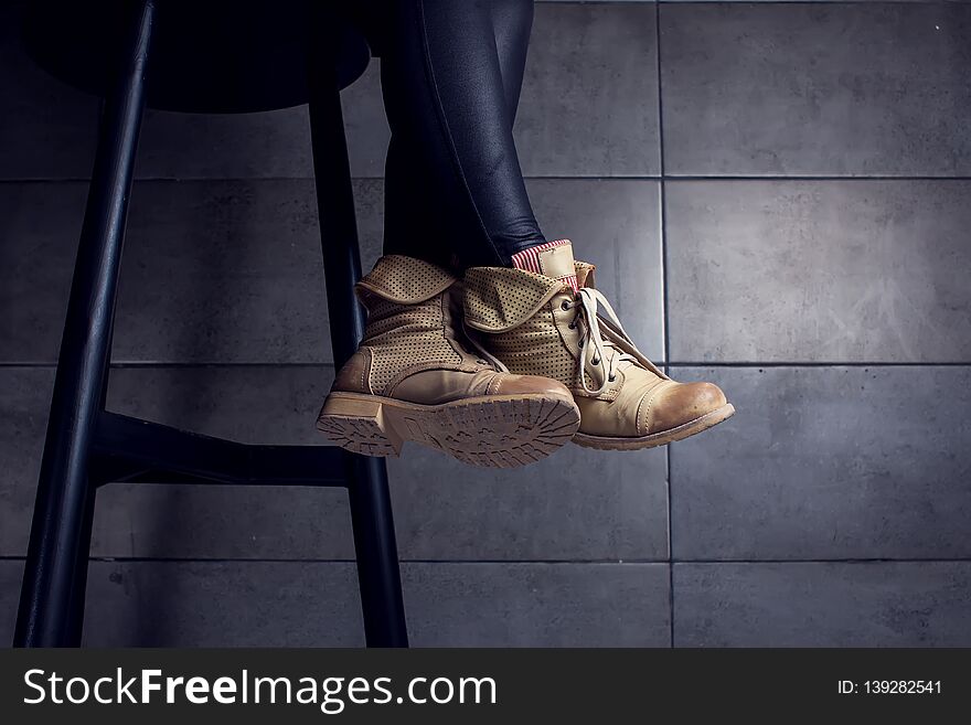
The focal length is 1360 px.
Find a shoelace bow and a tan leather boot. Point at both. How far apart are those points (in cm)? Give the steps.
Shoelace bow: at (598, 339), depth: about 126.3 cm
Tan leather boot: at (586, 354), depth: about 125.8 cm
Difference in the image plane: about 1.8 cm
Depth difference = 126.3 - 125.8 = 0.5 cm
Total distance = sqrt(difference in the image plane^2 + depth difference^2) = sqrt(1.8^2 + 0.5^2) = 1.9 cm
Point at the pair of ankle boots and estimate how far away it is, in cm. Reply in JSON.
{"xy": [503, 366], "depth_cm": 128.0}
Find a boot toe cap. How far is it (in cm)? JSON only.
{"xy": [685, 405], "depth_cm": 122.2}
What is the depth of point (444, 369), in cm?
123.8
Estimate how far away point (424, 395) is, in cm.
123.8
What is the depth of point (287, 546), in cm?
191.6
